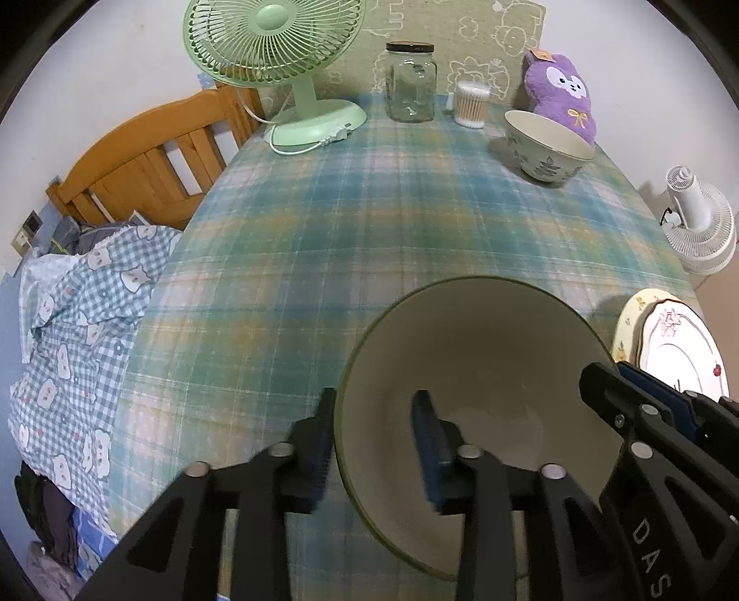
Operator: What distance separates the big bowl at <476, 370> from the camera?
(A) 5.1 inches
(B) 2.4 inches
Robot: A
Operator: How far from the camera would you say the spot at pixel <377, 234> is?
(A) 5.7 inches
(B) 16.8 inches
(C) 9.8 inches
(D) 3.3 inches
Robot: C
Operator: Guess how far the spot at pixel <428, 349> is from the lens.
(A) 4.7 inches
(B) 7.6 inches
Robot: A
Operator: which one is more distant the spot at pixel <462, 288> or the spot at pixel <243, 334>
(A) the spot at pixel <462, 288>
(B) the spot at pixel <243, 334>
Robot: B
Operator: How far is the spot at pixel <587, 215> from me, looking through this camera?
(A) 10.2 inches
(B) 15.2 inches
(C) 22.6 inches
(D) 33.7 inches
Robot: A
